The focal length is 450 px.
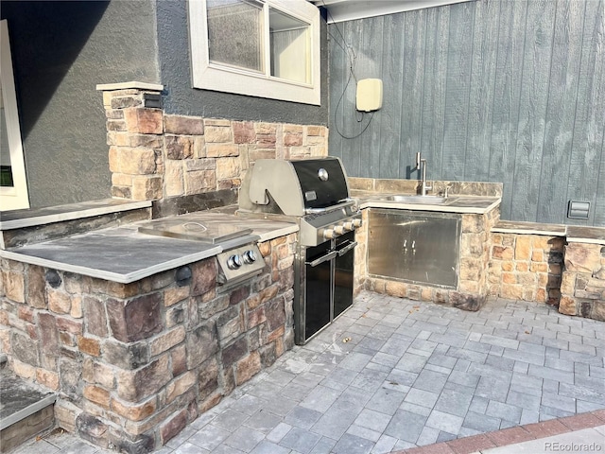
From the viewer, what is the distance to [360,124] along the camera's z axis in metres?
5.58

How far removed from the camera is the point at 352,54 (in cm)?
552

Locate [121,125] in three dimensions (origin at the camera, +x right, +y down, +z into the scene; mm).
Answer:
(-1347, -756, 3332)

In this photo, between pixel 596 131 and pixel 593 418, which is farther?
pixel 596 131

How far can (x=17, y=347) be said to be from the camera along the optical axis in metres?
2.79

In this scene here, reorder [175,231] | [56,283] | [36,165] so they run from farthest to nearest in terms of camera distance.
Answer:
[36,165] > [175,231] > [56,283]

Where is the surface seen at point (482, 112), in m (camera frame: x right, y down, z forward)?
(1.96, -1.25, 4.86)

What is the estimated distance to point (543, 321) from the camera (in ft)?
13.5

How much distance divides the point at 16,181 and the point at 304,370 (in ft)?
10.6

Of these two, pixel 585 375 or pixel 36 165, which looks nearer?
pixel 585 375

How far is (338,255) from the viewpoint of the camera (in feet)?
12.7

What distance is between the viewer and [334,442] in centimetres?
244

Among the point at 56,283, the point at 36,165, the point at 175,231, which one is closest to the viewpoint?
the point at 56,283

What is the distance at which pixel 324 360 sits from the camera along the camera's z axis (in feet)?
11.0

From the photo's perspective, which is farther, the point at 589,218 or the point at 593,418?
the point at 589,218

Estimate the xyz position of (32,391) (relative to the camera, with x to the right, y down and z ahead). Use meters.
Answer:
(-1.61, 0.98, 2.66)

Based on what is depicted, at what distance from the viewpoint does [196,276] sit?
2.54 m

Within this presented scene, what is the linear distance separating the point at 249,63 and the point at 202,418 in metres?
3.20

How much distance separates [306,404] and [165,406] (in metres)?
0.86

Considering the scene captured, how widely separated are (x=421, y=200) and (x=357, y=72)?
178 cm

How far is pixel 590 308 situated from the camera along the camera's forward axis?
4125mm

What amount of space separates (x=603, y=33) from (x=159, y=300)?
467 centimetres

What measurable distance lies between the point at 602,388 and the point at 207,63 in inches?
150
